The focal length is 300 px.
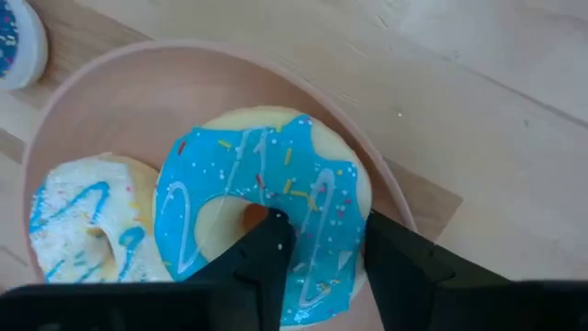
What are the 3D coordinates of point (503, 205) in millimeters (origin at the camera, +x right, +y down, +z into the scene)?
(83, 15, 116)

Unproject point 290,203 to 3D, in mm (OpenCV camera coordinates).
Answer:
(-1, 11, 95)

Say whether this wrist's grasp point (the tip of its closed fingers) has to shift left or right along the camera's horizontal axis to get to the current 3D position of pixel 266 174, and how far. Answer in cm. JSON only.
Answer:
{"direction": "left", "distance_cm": 1.9}

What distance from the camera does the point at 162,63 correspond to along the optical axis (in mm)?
122

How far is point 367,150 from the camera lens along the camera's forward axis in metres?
0.12

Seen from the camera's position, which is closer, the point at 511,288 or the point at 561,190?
the point at 511,288

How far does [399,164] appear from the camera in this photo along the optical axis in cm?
12.3

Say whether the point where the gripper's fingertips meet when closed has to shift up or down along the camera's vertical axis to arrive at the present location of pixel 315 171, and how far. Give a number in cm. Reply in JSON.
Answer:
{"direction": "up", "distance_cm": 1.8}

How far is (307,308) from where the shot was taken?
0.327 ft

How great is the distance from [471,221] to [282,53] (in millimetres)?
104

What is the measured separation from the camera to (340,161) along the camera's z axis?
0.09 meters

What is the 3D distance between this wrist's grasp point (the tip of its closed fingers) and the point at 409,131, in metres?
0.05

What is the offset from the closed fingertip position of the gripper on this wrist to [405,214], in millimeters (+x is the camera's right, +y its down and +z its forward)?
(35, 0, 12)

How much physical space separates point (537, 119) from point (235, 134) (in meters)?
0.11

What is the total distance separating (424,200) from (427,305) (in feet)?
0.23

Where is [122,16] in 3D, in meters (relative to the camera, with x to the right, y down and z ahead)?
(-0.081, -0.073, 0.141)

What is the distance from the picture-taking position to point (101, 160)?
136 mm

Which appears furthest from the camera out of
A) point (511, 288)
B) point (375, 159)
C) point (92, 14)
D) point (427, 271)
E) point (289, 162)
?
point (92, 14)

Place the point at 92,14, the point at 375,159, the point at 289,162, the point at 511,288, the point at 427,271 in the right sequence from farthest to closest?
1. the point at 92,14
2. the point at 375,159
3. the point at 289,162
4. the point at 427,271
5. the point at 511,288

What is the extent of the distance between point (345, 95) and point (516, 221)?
84 mm

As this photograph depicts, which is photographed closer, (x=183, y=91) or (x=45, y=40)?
(x=183, y=91)

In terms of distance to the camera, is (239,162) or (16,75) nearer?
(239,162)

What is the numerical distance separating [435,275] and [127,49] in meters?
0.13

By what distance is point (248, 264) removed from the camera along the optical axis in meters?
0.07

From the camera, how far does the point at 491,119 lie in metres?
0.11

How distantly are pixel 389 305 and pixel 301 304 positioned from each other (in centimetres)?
3.2

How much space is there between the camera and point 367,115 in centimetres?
12.2
